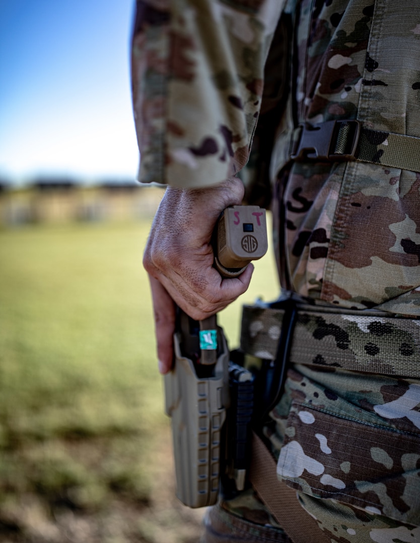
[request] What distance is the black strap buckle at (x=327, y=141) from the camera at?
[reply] 521 mm
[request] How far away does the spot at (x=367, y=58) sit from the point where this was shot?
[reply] 510 mm
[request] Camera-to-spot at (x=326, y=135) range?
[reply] 522 mm
